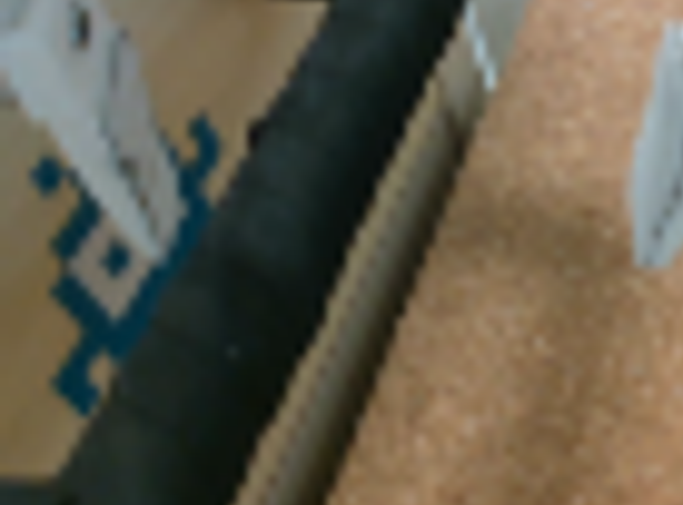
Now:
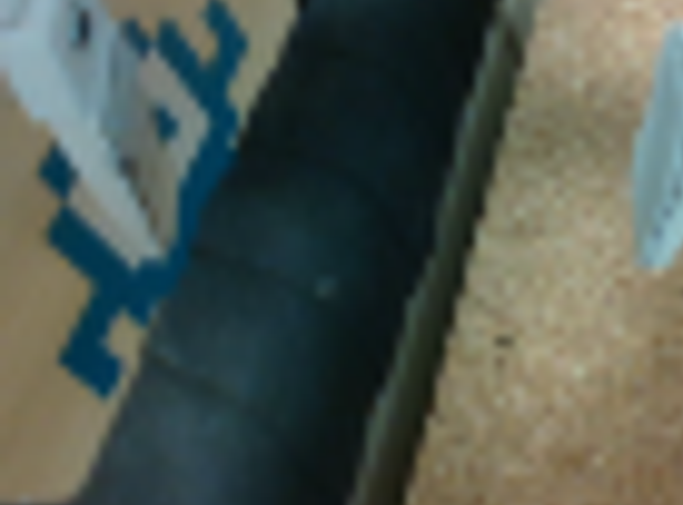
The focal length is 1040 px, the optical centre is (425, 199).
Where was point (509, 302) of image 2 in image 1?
[426, 367]
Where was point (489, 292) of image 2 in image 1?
[412, 357]
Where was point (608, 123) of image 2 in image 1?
[524, 224]
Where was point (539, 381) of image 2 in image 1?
[439, 433]
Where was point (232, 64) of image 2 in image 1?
[209, 164]
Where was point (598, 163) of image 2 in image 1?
[512, 257]
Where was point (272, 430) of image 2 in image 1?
[183, 443]
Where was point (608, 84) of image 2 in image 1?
[529, 191]
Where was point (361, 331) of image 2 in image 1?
[252, 384]
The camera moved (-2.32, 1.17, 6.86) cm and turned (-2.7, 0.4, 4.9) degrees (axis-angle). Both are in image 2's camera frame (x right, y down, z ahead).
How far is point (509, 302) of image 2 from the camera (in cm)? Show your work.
In image 1: (426, 367)
Lens distortion: small
Without the rotation = (426, 367) rotated by (2.7, -0.4, -4.9) degrees = (431, 317)
Parallax in x = 431 − 509 = -78 px
Pixels from centre = 431 − 425 = 6 px
Depth = (focal length × move right − pixels from centre × move ahead) / parallax = (1040 × (-2.32) − 6 × 6.86) / (-78) = (-2412.8 − 41.16) / (-78) = -2453.96 / (-78) = 31.5 cm
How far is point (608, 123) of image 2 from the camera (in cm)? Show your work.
In image 1: (524, 224)
Lens distortion: small
Without the rotation = (524, 224) rotated by (2.7, -0.4, -4.9) degrees = (516, 167)
Parallax in x = 516 − 608 = -92 px
Pixels from centre = 516 − 425 = 91 px
Depth = (focal length × move right − pixels from centre × move ahead) / parallax = (1040 × (-2.32) − 91 × 6.86) / (-92) = (-2412.8 − 624.26) / (-92) = -3037.06 / (-92) = 33.0 cm
